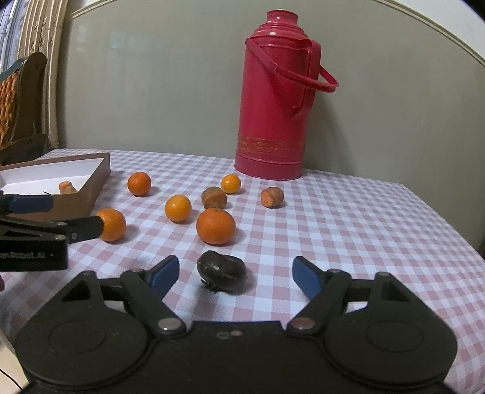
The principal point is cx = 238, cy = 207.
Using a camera-centered coordinate system with x right, y down, z forward, where is the mandarin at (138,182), in cm? (-15.0, -3.4, 32.3)
